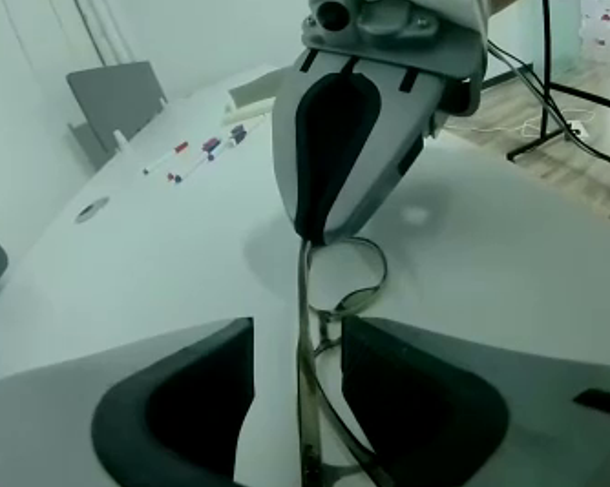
Q1. Please determine how far apart the spot at <263, 225> and the spot at <399, 177> are. In centimeters, please.
A1. 13.0cm

Q2. Say how far the spot at <494, 243> is from the spot at <48, 289>. In centimeters, please.
A2. 42.4cm

Q3. Tell me how far into the scene the spot at <48, 289> sits, measured from the camera. In centimeters, please.
A3. 25.2cm

Q4. which is deeper the spot at <260, 269> or the spot at <399, 177>
A4. the spot at <260, 269>

Q5. Compute the depth of the spot at <494, 243> in camera coordinates. In centimeters, please.
A5. 15.4cm

Q6. For this image, is the spot at <263, 225> less than 31cm away from the camera? Return a boolean.
A6. true

Q7. How distant is the spot at <260, 269> from the spot at <472, 278>? In centimeters, please.
A7. 13.6cm

Q8. Find the depth of the spot at <472, 278>. In centimeters, please.
A8. 14.5cm

